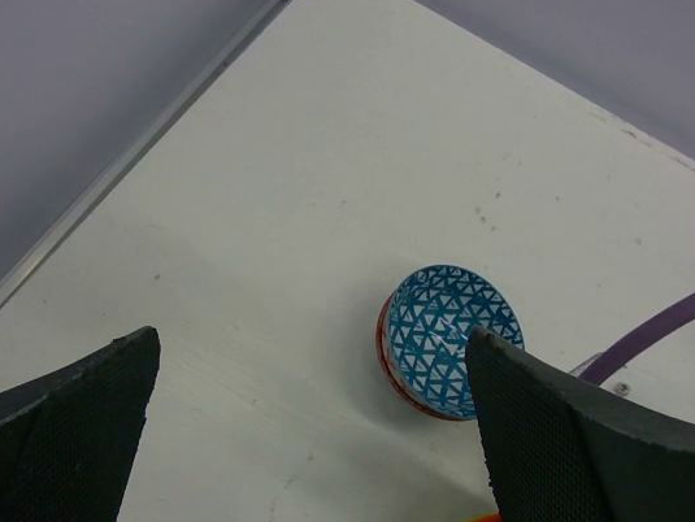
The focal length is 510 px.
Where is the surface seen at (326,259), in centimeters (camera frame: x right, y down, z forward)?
(-1.9, -0.2, 45.8)

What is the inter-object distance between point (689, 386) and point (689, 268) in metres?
0.135

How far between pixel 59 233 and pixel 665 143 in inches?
26.90

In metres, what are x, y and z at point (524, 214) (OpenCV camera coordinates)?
(0.182, -0.047, 0.530)

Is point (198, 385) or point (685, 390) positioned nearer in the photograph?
point (198, 385)

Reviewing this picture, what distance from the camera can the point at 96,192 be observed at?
1.502 feet

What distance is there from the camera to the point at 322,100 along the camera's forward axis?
536mm

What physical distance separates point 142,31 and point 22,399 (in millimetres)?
445

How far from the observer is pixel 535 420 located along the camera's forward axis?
95 mm

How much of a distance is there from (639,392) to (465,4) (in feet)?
1.578

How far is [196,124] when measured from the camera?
49.0cm

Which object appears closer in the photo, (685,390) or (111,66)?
(111,66)

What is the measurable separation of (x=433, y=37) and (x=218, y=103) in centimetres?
27.8

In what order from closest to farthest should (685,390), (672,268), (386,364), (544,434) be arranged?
(544,434) → (386,364) → (685,390) → (672,268)

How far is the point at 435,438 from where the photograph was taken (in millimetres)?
410

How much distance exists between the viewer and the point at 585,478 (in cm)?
7.6

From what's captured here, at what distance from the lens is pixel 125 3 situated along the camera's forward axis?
41.5 cm

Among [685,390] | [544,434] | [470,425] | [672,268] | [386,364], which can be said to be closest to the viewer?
[544,434]

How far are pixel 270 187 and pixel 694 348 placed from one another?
44.6 centimetres

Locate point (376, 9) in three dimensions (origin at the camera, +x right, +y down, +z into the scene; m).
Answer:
(0.034, -0.300, 0.614)

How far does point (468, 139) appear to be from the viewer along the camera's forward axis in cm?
55.7

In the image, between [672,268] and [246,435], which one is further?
[672,268]

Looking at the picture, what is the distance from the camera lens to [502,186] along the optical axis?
53.9cm
